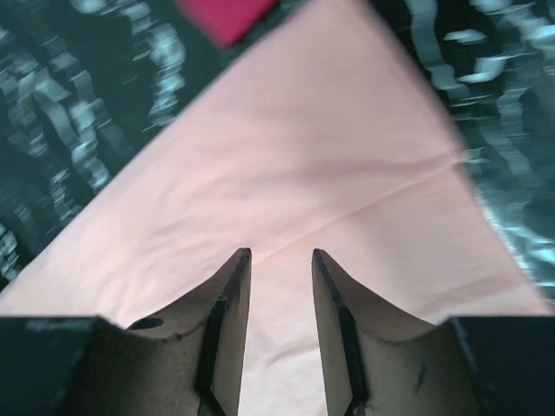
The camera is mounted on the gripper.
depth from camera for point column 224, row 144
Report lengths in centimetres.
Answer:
26.0 centimetres
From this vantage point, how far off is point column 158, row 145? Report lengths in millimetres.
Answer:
284 millimetres
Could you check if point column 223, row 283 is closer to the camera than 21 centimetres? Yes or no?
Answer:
yes
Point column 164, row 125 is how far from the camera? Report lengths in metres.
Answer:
0.275 metres
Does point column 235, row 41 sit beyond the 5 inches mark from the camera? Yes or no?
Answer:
yes
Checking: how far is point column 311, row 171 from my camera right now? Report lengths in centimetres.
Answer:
24.1 centimetres
